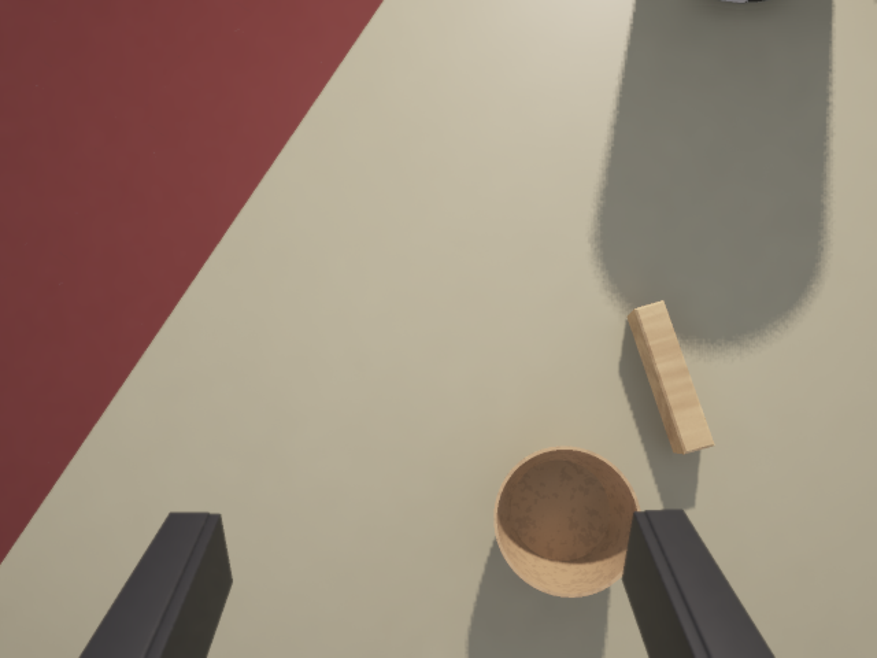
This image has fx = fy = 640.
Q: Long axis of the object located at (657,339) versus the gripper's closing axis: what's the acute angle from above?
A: ~75°
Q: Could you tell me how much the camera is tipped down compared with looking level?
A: ~79°
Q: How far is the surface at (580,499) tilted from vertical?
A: ~90°
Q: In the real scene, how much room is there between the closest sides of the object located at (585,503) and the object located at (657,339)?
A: ~2.4 cm
